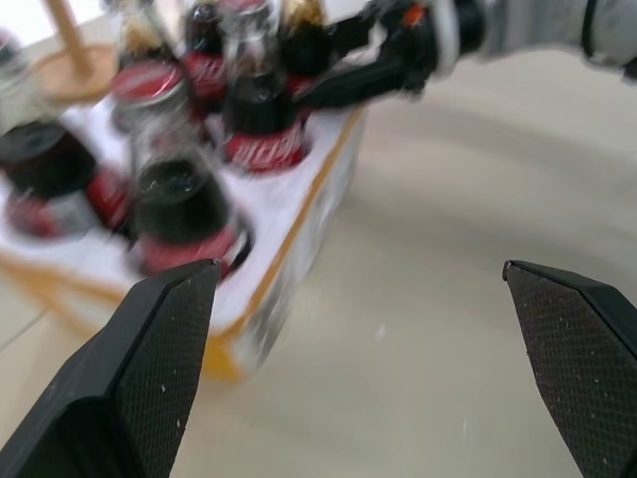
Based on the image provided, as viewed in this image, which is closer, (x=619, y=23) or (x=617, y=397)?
(x=617, y=397)

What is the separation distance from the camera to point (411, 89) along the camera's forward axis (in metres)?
0.274

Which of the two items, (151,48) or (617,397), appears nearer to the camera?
(617,397)

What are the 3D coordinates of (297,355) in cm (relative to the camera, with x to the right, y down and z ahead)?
(-1.4, 7.8, 28.1)

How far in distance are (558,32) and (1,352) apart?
17.24 inches

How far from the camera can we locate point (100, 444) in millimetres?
58

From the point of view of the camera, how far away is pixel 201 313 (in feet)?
0.298

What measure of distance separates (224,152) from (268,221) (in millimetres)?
56

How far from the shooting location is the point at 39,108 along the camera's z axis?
0.205 meters

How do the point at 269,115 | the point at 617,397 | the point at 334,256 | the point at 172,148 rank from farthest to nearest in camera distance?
1. the point at 334,256
2. the point at 269,115
3. the point at 172,148
4. the point at 617,397

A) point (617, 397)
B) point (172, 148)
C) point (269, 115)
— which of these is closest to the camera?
point (617, 397)

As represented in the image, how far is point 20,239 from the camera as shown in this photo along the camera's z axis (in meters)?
0.214

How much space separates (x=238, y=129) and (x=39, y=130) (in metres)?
0.098

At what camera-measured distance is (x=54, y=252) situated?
20.7cm

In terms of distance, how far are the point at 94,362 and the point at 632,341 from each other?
80 millimetres

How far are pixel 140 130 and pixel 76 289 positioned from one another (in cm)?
9.4

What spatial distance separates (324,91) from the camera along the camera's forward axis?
258mm

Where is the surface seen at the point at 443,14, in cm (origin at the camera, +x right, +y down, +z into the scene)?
(7.8, -14.1, 26.0)

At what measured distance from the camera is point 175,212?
0.590 ft

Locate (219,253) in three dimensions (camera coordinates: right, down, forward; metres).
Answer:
(-0.047, 0.007, 0.203)

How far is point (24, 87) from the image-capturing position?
7.74 inches

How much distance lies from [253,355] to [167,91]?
160mm
